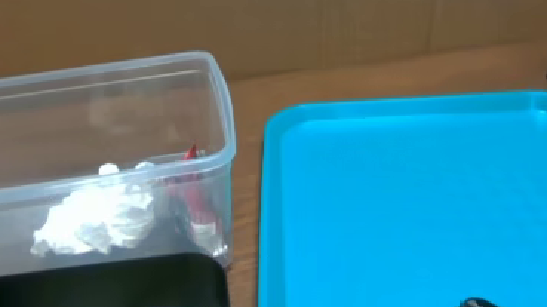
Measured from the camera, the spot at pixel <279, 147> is 18 inches away.
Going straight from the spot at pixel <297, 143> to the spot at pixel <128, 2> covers 10 inches.
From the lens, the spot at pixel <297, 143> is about 18 inches away.
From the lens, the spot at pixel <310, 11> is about 23 inches away.
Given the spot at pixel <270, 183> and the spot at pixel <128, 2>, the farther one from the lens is the spot at pixel <128, 2>.
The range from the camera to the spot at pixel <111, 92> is 16 inches.
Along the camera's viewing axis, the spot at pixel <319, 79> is 24 inches out.
